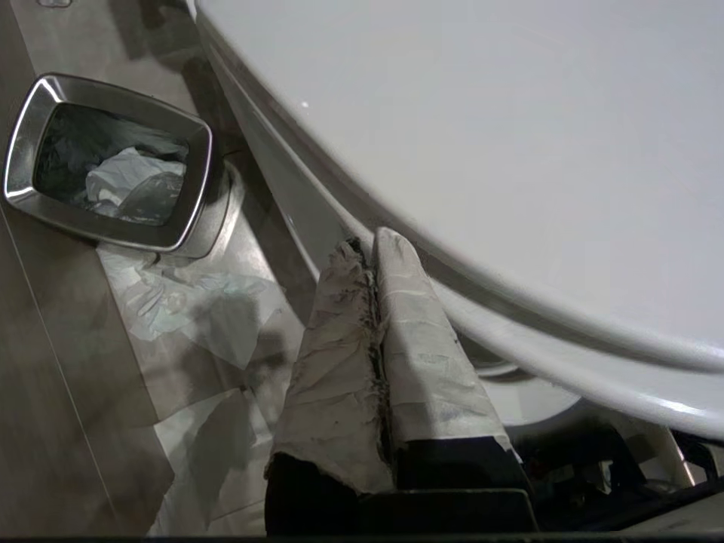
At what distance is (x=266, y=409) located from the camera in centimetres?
87.5

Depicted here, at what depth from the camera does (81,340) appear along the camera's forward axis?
25.10 inches

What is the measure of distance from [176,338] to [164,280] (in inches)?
4.14

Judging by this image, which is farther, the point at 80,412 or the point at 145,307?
the point at 145,307

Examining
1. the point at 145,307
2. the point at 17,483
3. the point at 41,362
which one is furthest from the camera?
the point at 145,307

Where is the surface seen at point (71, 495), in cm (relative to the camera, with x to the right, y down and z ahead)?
(-30.0, 23.2, 47.9)

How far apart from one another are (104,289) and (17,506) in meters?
0.461

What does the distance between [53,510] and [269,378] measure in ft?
1.483

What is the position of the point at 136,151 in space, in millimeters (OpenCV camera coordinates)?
(-329, -176, 692)

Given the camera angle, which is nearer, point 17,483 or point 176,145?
point 17,483

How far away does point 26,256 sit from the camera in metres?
0.578

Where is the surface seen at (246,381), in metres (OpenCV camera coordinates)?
(-0.207, 0.196, 0.863)

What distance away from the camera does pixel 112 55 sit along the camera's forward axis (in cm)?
87.8

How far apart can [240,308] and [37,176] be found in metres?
0.388

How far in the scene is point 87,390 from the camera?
0.605 meters

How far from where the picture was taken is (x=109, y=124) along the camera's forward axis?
614 mm

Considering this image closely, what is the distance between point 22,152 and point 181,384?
0.460 metres

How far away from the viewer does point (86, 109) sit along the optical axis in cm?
58.1

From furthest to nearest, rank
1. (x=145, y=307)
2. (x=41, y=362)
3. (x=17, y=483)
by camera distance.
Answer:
(x=145, y=307)
(x=41, y=362)
(x=17, y=483)

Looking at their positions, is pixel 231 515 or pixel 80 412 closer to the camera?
pixel 80 412

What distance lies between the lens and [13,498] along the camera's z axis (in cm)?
38.9

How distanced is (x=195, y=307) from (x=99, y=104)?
37.7 cm

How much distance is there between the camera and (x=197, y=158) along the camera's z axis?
0.584 m
